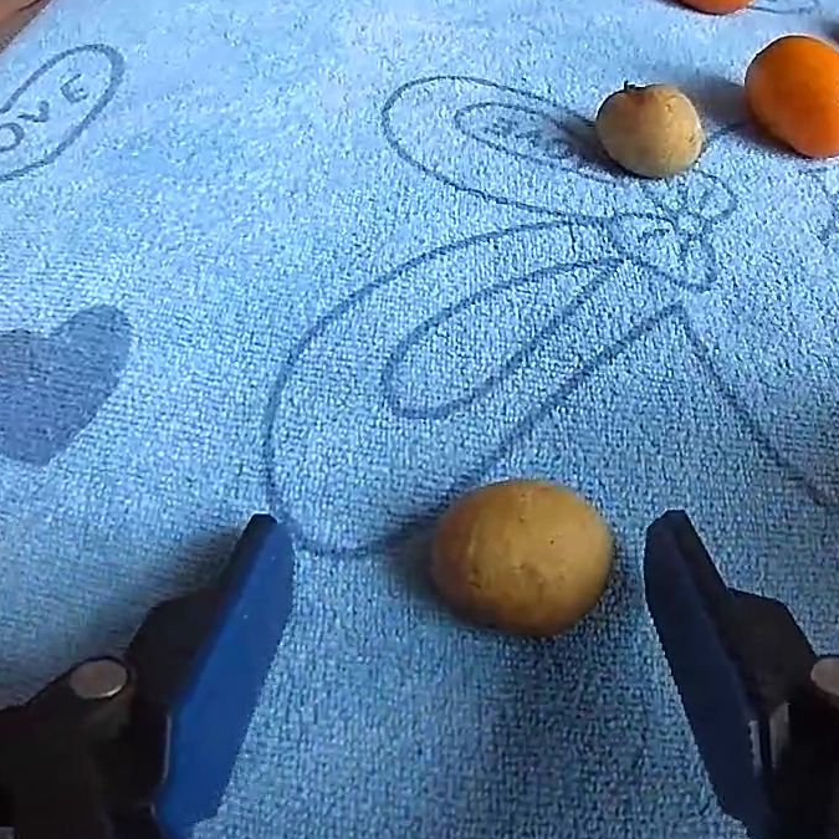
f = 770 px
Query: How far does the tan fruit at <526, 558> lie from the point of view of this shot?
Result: 4.3in, roughly.
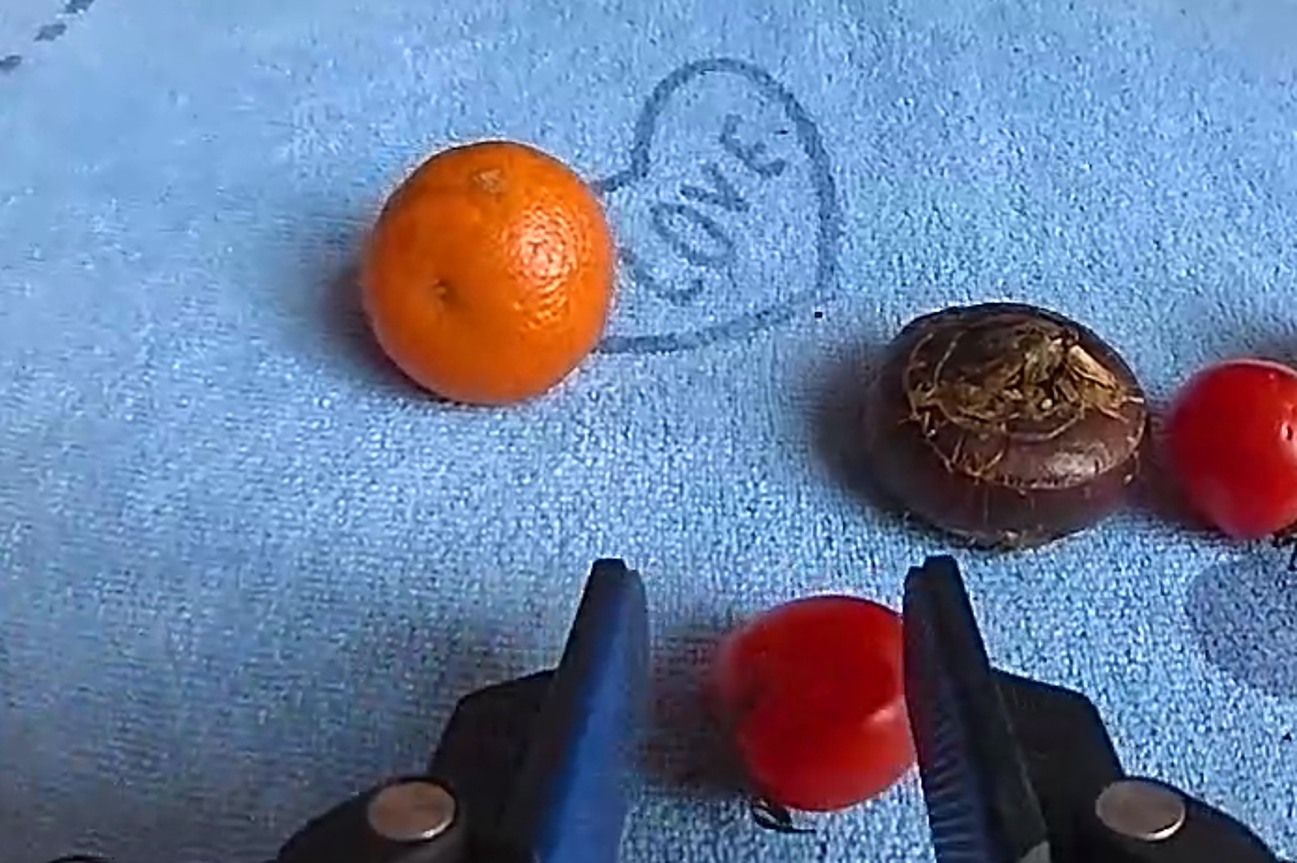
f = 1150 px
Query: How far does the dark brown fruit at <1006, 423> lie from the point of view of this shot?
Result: 6.2in, roughly.
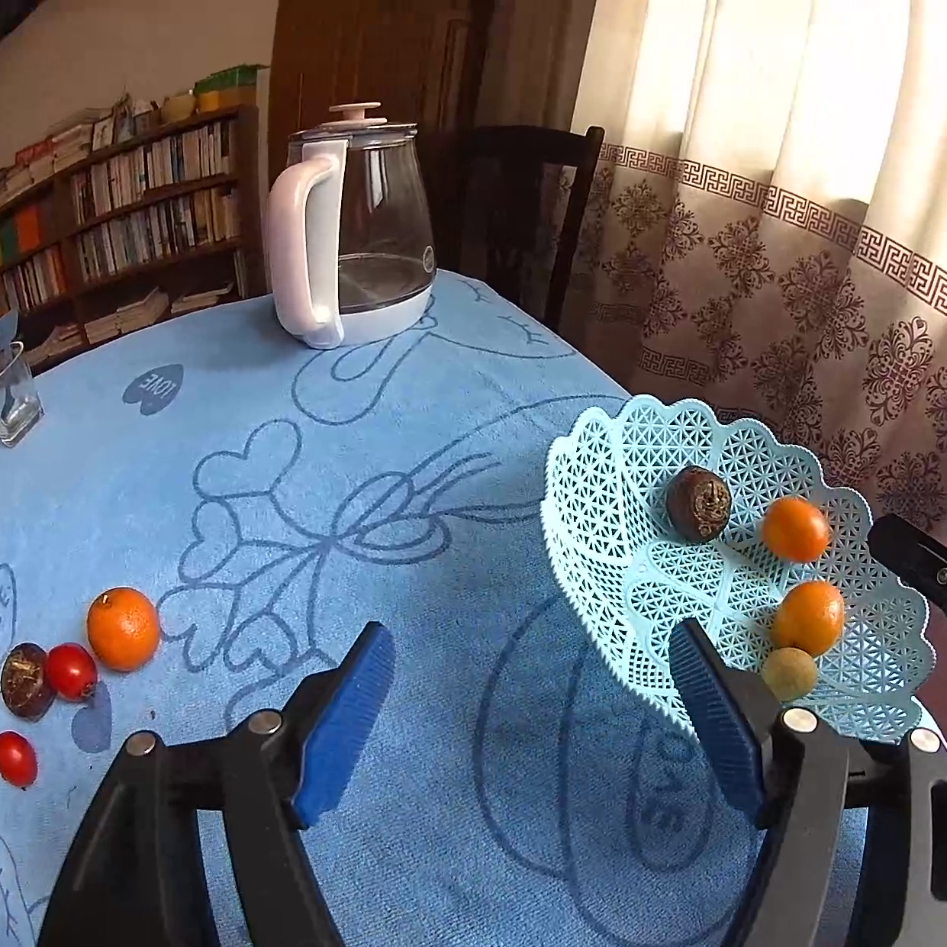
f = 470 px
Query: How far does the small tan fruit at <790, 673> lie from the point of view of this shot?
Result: 7.0in, roughly.
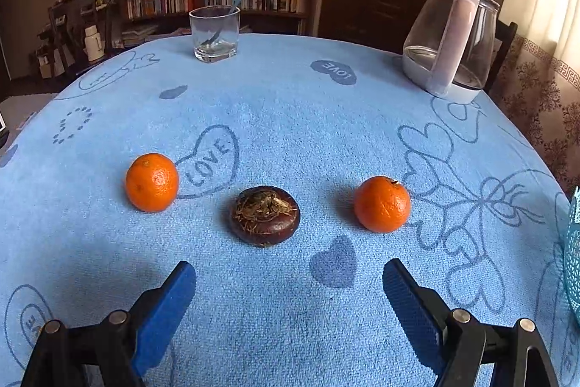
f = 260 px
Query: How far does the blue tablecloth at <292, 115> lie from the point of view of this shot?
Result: 9.8in, roughly.
